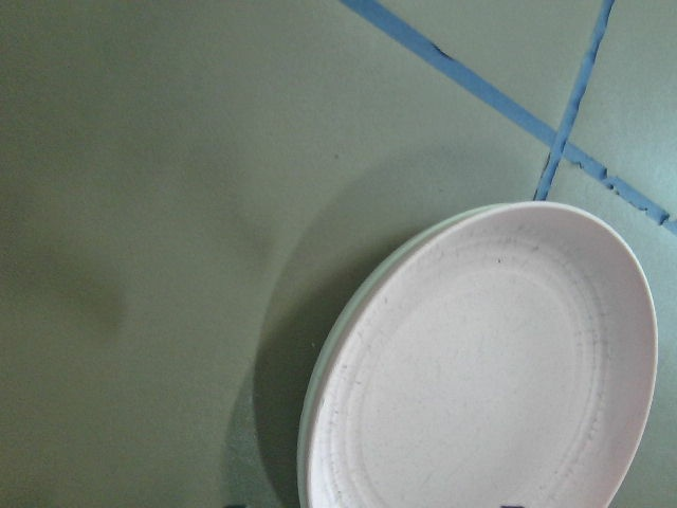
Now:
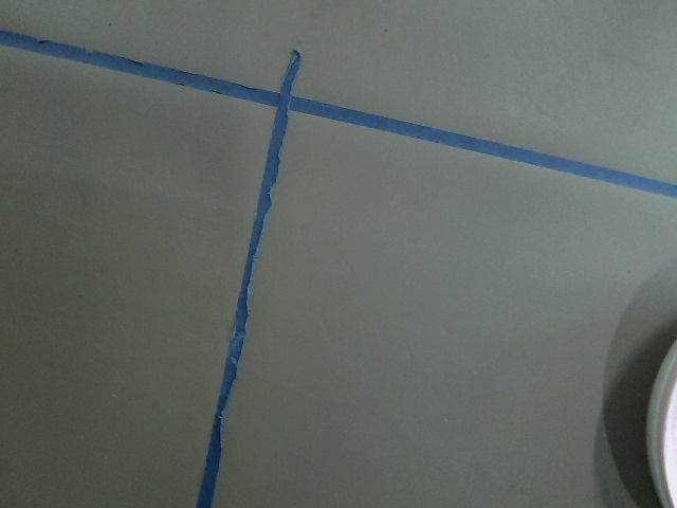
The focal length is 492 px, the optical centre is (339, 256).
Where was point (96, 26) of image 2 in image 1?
out of view
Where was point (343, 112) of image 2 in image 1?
out of view
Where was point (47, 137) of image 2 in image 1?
out of view
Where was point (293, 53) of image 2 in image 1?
out of view
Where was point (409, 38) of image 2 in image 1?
out of view
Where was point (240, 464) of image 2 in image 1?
out of view
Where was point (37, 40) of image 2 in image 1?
out of view
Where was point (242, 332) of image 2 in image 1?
out of view
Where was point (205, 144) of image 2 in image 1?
out of view
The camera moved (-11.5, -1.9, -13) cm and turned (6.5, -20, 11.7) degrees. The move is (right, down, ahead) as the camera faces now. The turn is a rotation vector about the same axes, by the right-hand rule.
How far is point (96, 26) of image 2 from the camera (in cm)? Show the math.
Match in image 1: out of view, so can't triangulate
Depth ≈ 33.0 cm
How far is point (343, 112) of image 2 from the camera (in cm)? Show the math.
Match in image 1: out of view, so can't triangulate
Depth ≈ 34.2 cm
